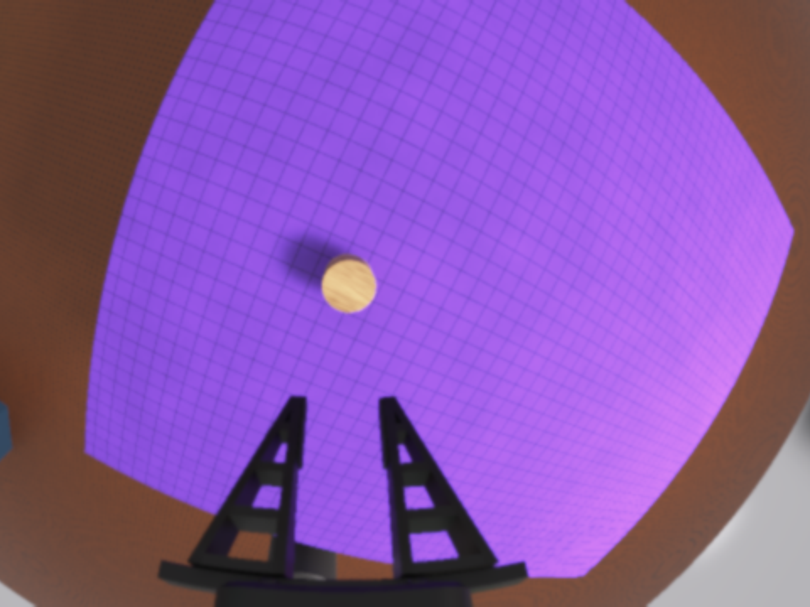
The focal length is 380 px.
How far ahead of the fingertips is the cylinder, measured along the gripper's pointing direction? (in cm) Number only. Answer: 12
Which is closer to your fingertips, pixel (x=368, y=516) or pixel (x=162, y=380)? Answer: pixel (x=162, y=380)
Gripper aimed at the cylinder, within 0.95 cm? (Y/N) Answer: N
